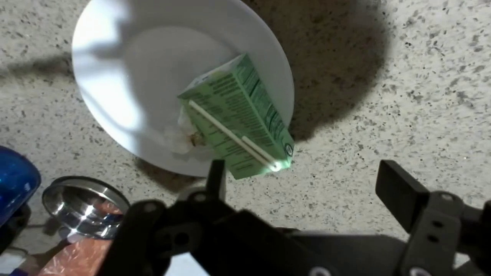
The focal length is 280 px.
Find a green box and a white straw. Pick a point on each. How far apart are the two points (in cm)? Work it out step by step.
Green box: at (227, 91), depth ≈ 23.5 cm
White straw: at (193, 104), depth ≈ 25.2 cm
Difference in the image plane ≈ 3.3 cm
Depth difference = 25.2 − 23.5 = 1.7 cm
Distance = √(difference in the image plane² + depth difference²) = √(3.3² + 1.7²) = 3.7 cm
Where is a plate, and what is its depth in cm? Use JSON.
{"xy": [149, 43], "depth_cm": 26.6}
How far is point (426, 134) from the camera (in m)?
0.300
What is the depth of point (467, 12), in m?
0.224
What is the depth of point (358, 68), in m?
0.264
